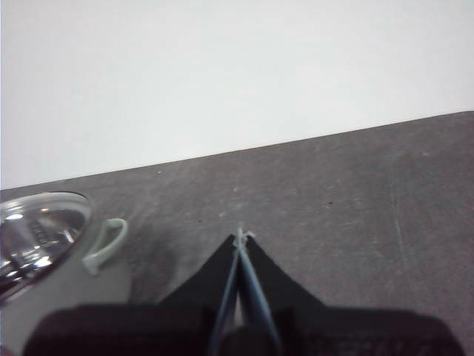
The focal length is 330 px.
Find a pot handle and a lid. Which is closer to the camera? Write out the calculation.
Pot handle: pixel (96, 256), depth ≈ 34.8 cm
Lid: pixel (41, 224), depth ≈ 44.7 cm
Compare the depths: 34.8 < 44.7
Closer to the camera: pot handle
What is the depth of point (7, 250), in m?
0.437
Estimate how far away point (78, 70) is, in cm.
74.1
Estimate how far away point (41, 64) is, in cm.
74.0
